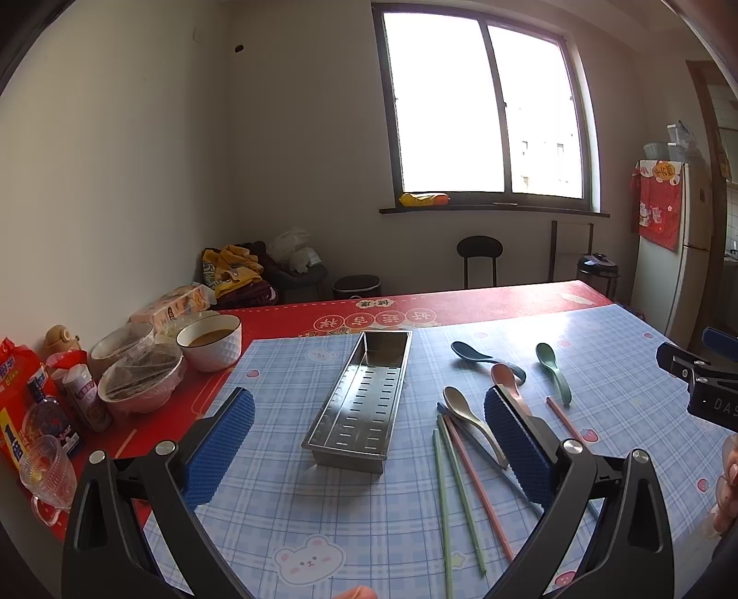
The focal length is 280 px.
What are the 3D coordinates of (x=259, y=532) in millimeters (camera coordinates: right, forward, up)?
(-112, 210, -236)

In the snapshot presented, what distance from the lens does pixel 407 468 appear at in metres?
0.289

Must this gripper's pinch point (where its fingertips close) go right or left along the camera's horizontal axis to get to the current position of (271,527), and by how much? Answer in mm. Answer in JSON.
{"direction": "left", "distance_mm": 99}

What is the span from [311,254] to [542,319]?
0.981m

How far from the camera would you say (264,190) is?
1345 mm

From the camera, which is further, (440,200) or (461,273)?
(461,273)

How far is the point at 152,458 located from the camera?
0.182 feet

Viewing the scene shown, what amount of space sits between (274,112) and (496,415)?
1.623 metres

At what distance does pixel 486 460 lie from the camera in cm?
27.9

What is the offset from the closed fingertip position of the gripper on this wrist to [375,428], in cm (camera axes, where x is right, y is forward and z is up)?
(1.2, 22.4, -12.8)

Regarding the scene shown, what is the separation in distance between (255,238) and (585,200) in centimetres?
214.9

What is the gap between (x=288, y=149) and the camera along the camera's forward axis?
1.272 meters

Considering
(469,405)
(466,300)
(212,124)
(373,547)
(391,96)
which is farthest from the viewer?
(391,96)

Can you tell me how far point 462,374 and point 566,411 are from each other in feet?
0.607

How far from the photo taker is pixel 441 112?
4.305 feet

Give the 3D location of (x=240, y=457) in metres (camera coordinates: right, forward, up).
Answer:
(-0.167, 0.310, -0.200)

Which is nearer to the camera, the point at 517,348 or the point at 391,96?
the point at 517,348

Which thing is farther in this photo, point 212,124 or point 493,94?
point 493,94

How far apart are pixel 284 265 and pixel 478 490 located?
1.201m

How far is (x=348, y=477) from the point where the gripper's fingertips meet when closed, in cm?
22.4

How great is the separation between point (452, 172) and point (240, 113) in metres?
1.243

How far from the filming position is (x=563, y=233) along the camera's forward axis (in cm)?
140.8

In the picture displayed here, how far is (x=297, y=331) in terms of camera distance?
64.9cm

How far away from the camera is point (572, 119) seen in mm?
1255

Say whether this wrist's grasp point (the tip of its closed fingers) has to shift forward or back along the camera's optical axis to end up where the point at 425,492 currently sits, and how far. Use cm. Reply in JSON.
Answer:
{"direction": "forward", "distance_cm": 12.3}

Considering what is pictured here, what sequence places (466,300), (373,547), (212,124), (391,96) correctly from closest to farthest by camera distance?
1. (373,547)
2. (466,300)
3. (212,124)
4. (391,96)

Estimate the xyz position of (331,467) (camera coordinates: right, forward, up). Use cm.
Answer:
(-4.2, 29.9, -19.2)
